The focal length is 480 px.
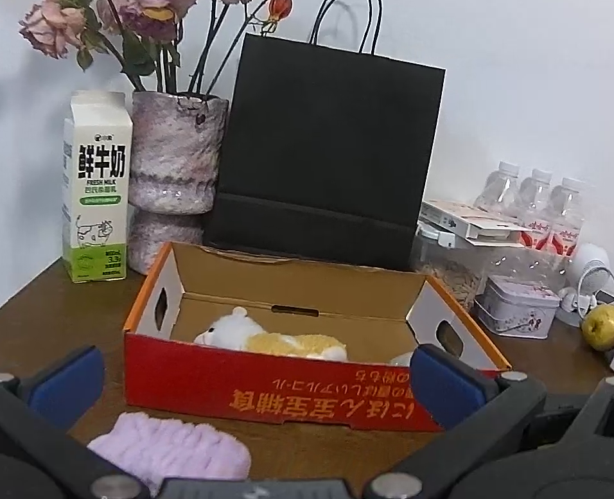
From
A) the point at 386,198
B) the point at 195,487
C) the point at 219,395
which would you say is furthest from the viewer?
the point at 386,198

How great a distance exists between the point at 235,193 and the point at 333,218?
125mm

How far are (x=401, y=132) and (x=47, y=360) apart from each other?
0.46 m

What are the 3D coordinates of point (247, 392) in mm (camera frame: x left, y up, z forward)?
(45, -112, 360)

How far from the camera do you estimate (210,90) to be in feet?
2.10

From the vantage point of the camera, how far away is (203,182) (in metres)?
0.58

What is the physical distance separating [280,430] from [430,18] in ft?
1.89

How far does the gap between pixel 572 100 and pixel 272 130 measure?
0.49 m

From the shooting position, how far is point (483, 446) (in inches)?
2.88

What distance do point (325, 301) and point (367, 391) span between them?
22.6 centimetres

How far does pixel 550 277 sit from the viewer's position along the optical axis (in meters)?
0.70

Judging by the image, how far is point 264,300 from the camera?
0.58m

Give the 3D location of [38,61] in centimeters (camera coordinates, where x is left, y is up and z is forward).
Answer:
(40.8, 28.8, 61.2)

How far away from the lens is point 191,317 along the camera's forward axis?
1.713 ft

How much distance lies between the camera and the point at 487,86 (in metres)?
0.66

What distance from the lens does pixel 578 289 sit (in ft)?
2.15

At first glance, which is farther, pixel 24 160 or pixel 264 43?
pixel 24 160

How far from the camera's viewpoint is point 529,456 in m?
0.07

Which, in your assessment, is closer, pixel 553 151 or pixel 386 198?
pixel 386 198

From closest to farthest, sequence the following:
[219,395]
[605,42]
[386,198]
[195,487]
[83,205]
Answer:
[195,487], [219,395], [83,205], [386,198], [605,42]

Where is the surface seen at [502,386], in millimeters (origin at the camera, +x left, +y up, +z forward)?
(-46, -32, 102)

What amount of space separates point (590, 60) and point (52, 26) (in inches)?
30.28

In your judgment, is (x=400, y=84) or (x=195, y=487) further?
(x=400, y=84)
